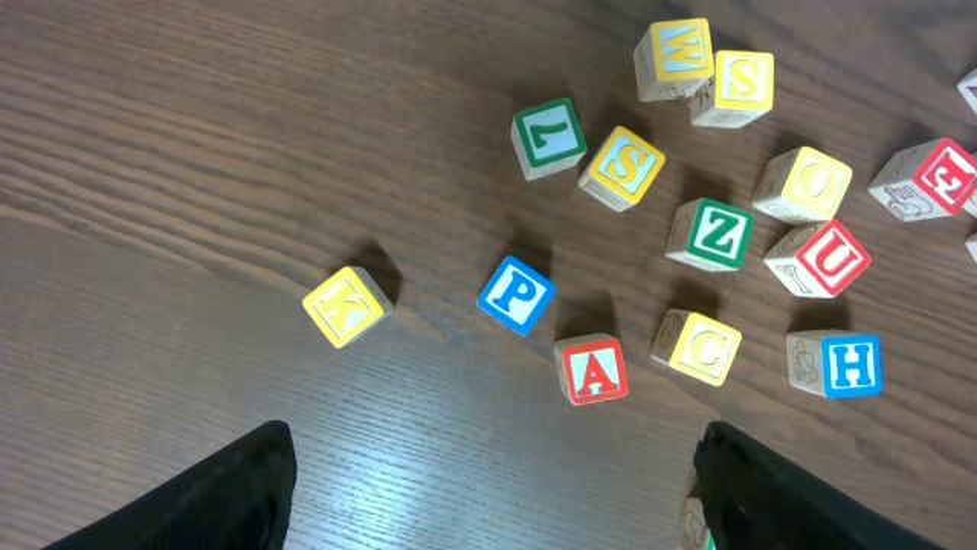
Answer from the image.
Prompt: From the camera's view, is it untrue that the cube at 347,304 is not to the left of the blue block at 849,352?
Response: yes

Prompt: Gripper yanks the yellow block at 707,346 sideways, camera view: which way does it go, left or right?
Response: left

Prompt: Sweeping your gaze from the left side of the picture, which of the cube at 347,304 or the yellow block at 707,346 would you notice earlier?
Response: the cube

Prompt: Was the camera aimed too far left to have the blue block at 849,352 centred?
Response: yes

